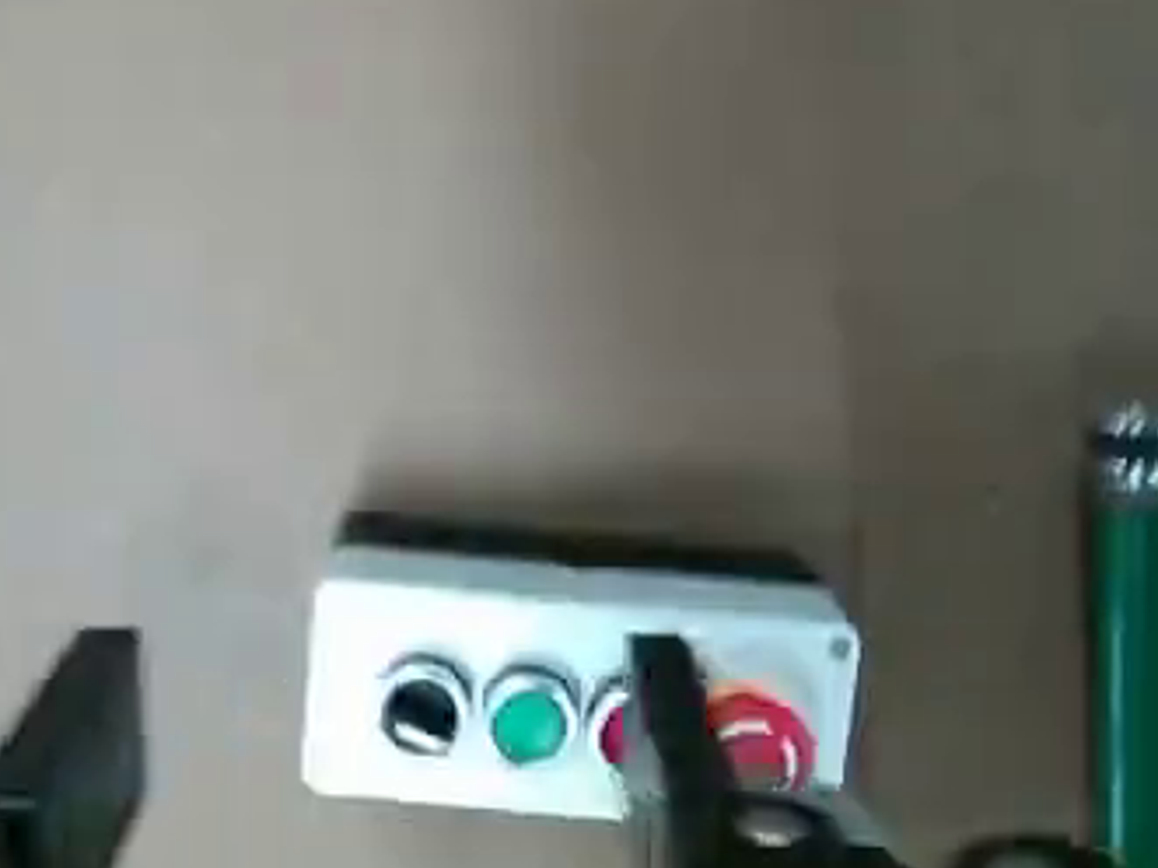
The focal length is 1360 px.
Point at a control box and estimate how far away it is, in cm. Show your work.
Location: (579, 670)
Edge pixels: (310, 648), (854, 698)
Apparent size = sqrt((854 - 310)^2 + (698 - 648)^2) = 546 px
Physical size ≈ 17.0 cm
Distance from the camera = focal length * physical size / apparent size = 1360 * 17.0 / 546 = 42.3 cm
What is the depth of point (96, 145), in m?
0.469
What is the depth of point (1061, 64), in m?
0.464
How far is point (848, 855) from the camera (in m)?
0.102
